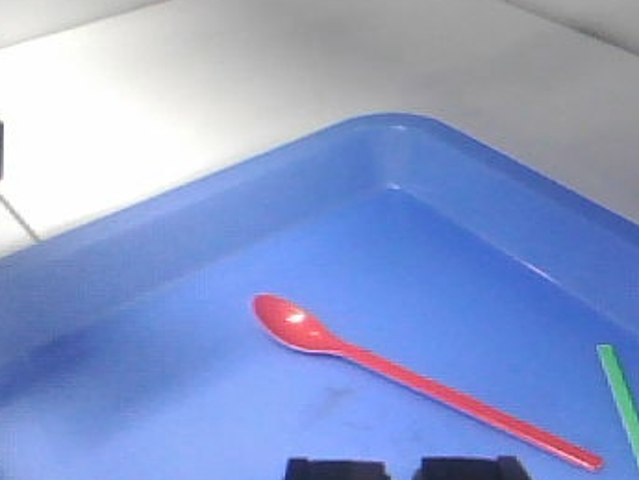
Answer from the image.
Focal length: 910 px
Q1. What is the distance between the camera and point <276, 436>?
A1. It's about 317 millimetres away.

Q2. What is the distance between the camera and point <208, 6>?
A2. It's about 657 millimetres away.

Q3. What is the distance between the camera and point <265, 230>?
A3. It's about 406 millimetres away.

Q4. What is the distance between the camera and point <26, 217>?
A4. It's about 450 millimetres away.

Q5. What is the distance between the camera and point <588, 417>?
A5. It's about 315 millimetres away.

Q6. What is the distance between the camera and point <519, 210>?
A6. It's about 389 millimetres away.

